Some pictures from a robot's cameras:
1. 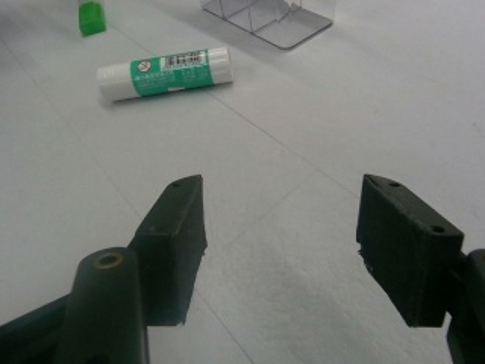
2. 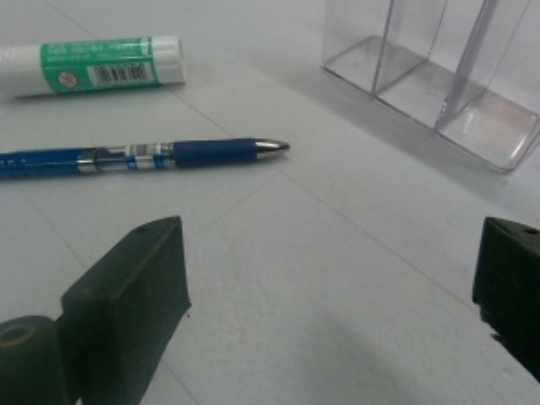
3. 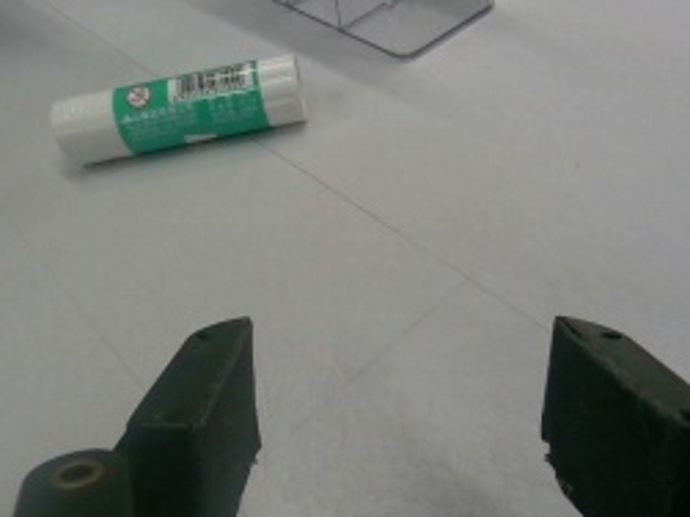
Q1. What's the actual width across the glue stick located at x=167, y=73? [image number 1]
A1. 2.4 cm

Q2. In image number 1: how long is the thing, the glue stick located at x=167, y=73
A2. 9.6 cm

